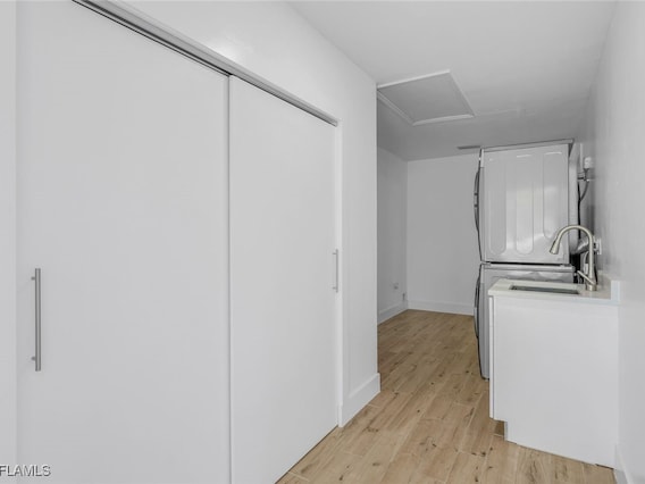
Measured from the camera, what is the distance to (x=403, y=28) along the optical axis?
2113 mm

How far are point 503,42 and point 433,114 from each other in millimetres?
1412

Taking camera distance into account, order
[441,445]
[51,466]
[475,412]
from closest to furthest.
[51,466], [441,445], [475,412]

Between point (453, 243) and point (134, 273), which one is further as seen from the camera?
point (453, 243)

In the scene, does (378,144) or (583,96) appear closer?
(583,96)

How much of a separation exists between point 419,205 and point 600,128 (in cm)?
358

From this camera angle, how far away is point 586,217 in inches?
137

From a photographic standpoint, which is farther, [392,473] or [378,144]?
[378,144]

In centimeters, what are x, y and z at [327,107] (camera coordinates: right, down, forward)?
(3, -79, 225)

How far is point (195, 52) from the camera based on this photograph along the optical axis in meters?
1.49

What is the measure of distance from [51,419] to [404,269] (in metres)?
5.46

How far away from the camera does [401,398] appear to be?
111 inches

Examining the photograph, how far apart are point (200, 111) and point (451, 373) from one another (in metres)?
2.93

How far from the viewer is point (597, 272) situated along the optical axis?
2628 millimetres

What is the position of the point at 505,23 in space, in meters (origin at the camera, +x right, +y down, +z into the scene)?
(0.99, -1.18, 2.05)

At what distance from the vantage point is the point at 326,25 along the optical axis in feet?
6.90

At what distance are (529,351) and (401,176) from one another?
4173 millimetres

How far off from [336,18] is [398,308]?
177 inches

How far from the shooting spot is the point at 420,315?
5715 mm

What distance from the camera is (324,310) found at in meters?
2.30

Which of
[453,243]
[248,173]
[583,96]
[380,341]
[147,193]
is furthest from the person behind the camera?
[453,243]

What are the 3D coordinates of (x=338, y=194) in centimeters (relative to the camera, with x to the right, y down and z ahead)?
(11, -30, 241)

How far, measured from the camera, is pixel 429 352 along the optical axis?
392cm
